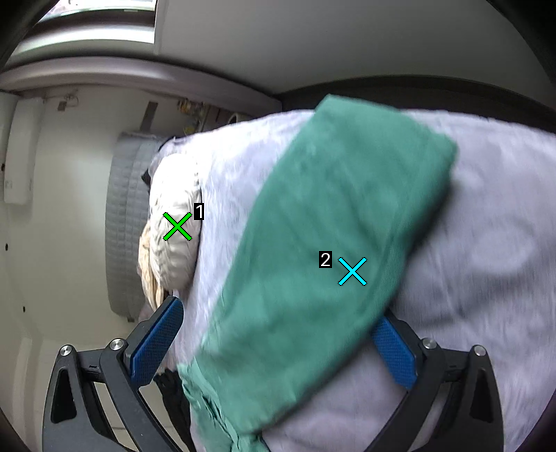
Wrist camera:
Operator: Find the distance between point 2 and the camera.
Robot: Its depth is about 0.11 m.
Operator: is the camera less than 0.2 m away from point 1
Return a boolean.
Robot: false
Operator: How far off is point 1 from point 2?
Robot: It comes to 0.38 m.
